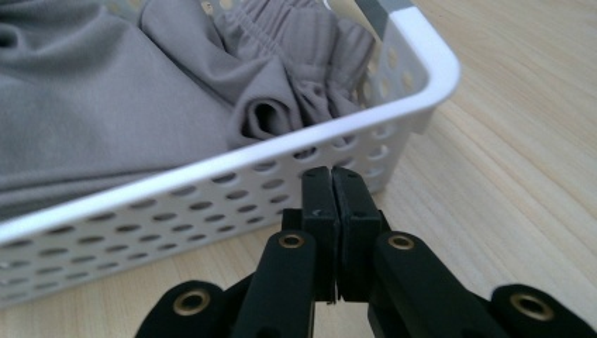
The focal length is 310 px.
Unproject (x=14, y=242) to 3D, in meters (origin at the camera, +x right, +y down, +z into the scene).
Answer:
(-0.087, 0.023, 0.093)

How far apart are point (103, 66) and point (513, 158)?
0.841 ft

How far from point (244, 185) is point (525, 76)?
189 mm

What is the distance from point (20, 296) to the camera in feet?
0.468

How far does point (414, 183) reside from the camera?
0.159 metres

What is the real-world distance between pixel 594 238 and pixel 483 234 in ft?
0.150

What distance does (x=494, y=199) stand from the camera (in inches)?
5.91

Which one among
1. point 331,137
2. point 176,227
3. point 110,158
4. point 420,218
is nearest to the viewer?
point 331,137

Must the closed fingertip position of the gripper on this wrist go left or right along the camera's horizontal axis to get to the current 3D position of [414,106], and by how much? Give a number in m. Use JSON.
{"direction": "right", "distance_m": 0.030}

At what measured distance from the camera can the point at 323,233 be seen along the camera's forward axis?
0.232 feet

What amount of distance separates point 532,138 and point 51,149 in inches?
10.76

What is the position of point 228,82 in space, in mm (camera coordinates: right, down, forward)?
(-41, -51, 181)

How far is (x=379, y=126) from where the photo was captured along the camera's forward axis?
9.6cm

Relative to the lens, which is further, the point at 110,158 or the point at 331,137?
the point at 110,158

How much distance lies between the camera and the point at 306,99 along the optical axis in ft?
0.544

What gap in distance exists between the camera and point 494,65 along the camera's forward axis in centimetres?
19.4

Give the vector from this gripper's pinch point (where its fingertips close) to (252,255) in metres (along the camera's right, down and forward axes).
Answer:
(-0.031, 0.036, 0.038)

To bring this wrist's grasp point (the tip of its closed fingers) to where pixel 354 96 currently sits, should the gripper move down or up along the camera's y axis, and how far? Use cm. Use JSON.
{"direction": "up", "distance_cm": 4.8}

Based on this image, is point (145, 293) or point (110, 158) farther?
point (110, 158)

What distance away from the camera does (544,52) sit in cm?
19.5

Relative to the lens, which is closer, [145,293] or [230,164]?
[230,164]

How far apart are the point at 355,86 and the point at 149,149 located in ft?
0.407

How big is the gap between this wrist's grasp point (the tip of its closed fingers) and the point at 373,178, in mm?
35

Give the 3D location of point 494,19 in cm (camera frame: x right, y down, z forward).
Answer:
(14.1, -10.7, 21.7)

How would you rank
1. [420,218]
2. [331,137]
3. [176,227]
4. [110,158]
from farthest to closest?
[110,158]
[420,218]
[176,227]
[331,137]

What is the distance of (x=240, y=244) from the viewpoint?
0.154 meters

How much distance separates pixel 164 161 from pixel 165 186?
0.296 ft
